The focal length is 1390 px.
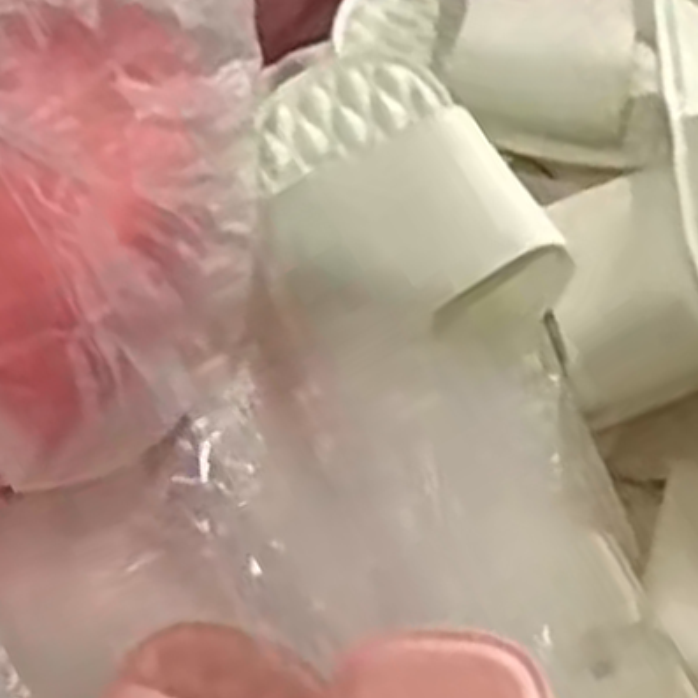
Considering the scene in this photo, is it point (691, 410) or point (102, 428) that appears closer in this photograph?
point (102, 428)

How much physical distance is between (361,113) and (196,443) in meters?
0.194

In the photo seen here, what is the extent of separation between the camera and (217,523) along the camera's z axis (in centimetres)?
49.4

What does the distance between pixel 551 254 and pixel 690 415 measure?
0.108m

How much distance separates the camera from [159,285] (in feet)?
1.746

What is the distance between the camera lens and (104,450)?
53.2 centimetres

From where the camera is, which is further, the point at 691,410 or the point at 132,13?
the point at 691,410

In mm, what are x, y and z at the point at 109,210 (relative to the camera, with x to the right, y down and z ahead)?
(-88, -51, 513)

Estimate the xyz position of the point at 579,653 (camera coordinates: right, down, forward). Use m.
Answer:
(0.088, 0.117, 0.534)

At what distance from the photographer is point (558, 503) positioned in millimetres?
522

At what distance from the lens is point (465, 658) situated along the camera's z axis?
47.4 centimetres

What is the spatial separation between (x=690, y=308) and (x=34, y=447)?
0.894 ft

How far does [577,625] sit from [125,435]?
18.8cm

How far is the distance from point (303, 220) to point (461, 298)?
0.074 metres

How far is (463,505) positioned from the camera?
1.687 feet

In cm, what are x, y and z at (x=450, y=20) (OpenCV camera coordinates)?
(4.7, -15.5, 68.4)

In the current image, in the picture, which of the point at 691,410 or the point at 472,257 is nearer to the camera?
the point at 472,257

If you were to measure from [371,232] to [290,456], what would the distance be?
95 millimetres

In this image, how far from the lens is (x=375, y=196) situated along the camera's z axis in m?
0.568

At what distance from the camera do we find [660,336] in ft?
1.951

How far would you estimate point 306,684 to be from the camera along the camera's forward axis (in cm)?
50.7
